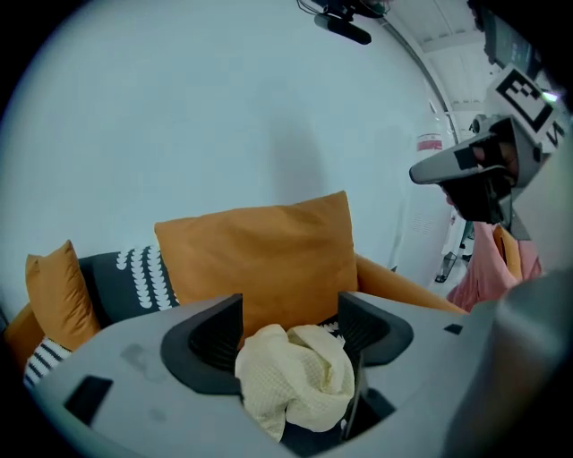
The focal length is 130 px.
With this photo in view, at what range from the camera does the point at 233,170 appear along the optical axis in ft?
1.252

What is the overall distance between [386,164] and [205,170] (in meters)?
0.915

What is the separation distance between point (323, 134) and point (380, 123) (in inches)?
18.21

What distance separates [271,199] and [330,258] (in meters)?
0.267

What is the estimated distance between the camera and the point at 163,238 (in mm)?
239

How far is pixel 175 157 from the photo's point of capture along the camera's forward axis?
303 millimetres

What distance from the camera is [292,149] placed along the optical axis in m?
0.439

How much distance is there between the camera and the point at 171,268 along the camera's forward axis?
0.234m

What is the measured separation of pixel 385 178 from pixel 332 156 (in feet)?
1.434

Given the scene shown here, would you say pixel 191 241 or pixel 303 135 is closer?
pixel 191 241

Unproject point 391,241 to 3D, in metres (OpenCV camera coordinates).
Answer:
(0.780, 0.104, 0.875)

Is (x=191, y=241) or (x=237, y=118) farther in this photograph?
(x=237, y=118)

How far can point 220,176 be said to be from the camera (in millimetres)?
371

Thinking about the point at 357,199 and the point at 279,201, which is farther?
the point at 357,199

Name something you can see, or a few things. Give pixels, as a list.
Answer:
- cloth [295,376]

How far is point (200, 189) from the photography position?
354mm

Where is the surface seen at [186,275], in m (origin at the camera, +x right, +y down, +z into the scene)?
(-0.214, 0.099, 0.238)

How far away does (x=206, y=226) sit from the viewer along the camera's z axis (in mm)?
269
